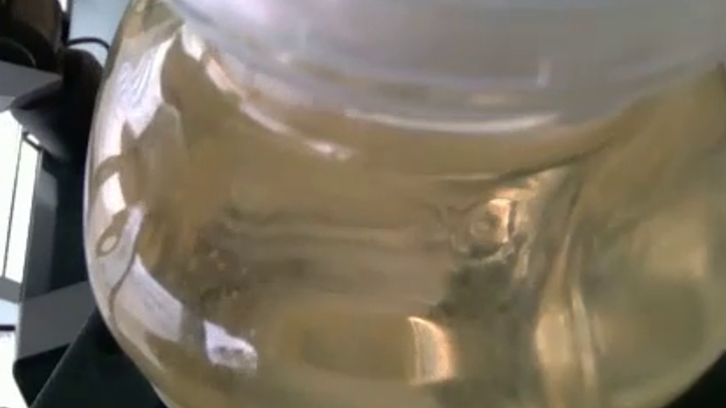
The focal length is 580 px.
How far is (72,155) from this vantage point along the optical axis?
475mm

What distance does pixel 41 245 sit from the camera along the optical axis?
1.512 ft

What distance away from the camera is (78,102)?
0.449 meters

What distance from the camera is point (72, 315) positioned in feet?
1.361
